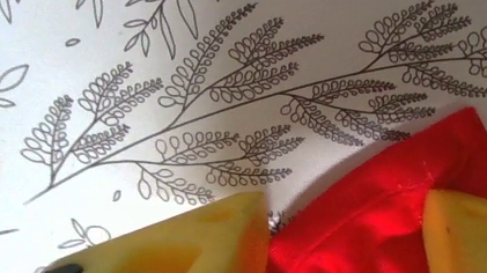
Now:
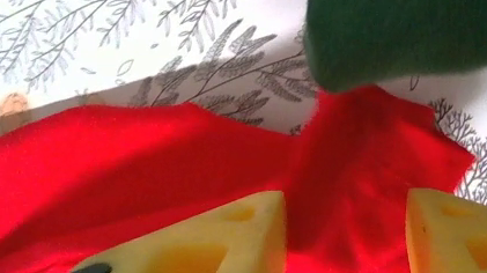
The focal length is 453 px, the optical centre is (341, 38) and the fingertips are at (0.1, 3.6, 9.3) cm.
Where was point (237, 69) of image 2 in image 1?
[244, 90]
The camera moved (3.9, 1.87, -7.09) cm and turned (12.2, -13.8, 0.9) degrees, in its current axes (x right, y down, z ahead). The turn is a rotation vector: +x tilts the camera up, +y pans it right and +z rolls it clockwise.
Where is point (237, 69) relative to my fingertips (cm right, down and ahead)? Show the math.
Match in image 1: (244, 90)
Lens distortion: small
With the camera's turn undone = (244, 90) rotated by (-12.2, 13.8, -0.9) degrees = (355, 191)
Shift in y = 191 - 69 = 122 px
Pixels from centre = 191 - 38 = 153 px
Depth = (focal length × move down - pixels from centre × move ahead) / shift = (453 × 1.87 - 153 × (-7.09)) / 122 = (847.11 - (-1084.77)) / 122 = 1931.88 / 122 = 15.8 cm
Right of the camera = (x - centre x) × depth / focal length = (237 - 341) × 15.8 / 453 = -3.6 cm
Down from the camera = (y - centre y) × depth / focal length = (69 - 38) × 15.8 / 453 = 1.1 cm
From the fingertips = (right, down, depth) - fingertips = (-3.6, 1.1, 15.8) - (0.1, 3.6, 9.3) = (-3.7, -2.5, 6.5) cm
Would closing now pinch that exact spot? no
